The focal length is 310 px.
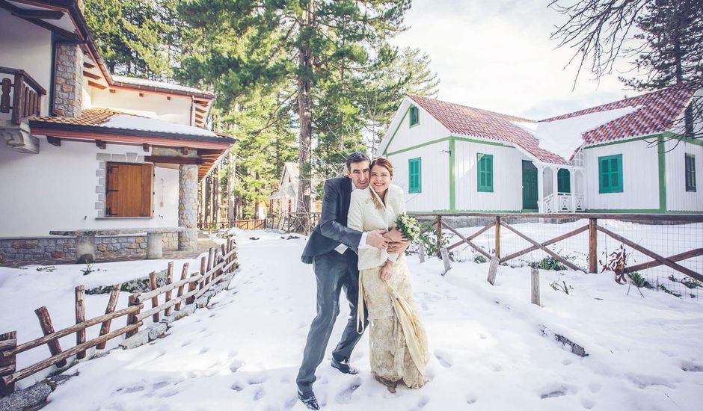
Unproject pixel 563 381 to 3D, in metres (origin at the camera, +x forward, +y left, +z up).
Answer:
(2.78, -1.89, -1.57)

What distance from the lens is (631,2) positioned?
388 centimetres

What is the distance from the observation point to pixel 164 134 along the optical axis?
27.4 ft

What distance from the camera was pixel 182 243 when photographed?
34.1 ft

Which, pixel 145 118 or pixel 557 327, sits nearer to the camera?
pixel 557 327

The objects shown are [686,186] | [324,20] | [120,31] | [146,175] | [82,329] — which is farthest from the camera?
[120,31]

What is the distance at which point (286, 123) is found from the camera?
26.6 meters

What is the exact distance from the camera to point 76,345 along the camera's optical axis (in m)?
3.46

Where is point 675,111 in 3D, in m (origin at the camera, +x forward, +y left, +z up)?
(12.06, -12.54, 3.63)

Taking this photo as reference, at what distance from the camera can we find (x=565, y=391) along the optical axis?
105 inches

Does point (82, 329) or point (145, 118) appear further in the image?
point (145, 118)

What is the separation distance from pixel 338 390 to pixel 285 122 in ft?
72.4

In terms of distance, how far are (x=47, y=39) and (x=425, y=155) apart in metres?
13.3

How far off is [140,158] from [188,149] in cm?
157

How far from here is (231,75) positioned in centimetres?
1353

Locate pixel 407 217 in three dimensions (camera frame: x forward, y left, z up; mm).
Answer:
(2590, -463, -102)

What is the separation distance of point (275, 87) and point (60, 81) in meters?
7.96

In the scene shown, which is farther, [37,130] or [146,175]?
[146,175]

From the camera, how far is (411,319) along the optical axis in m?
2.65

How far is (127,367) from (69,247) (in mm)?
7255

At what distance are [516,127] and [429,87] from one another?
21.5 m

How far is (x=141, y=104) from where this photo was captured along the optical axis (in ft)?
39.0

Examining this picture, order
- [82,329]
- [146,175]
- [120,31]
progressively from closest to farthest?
[82,329] → [146,175] → [120,31]
